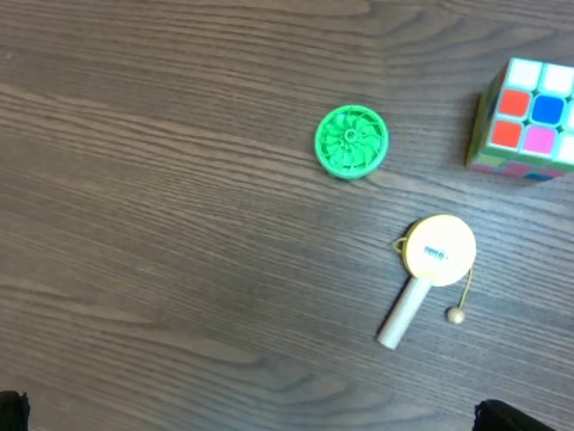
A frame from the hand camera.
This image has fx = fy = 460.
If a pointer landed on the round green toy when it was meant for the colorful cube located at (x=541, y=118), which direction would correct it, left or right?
right
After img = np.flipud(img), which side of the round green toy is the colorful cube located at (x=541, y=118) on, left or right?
right
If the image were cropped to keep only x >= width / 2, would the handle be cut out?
no
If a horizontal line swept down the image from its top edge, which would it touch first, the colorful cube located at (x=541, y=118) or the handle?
the colorful cube
